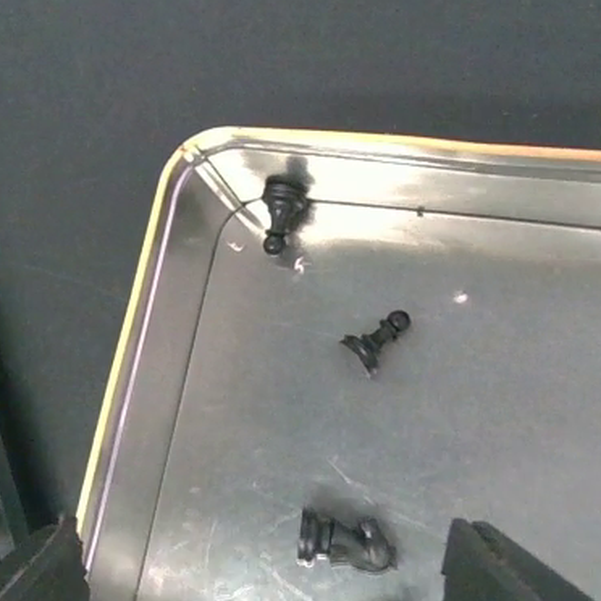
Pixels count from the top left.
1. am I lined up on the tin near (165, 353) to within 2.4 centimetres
no
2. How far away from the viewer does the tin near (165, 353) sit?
21.3 centimetres
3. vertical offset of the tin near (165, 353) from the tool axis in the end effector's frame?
down by 2.6 centimetres
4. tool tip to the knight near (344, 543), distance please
10.9 centimetres
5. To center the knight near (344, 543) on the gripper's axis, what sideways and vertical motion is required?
right by 2.6 centimetres, then down by 7.1 centimetres
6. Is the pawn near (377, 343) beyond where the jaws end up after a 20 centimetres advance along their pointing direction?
no
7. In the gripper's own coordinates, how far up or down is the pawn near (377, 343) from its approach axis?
down by 2.2 centimetres
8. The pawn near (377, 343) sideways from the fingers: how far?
right by 3.8 centimetres
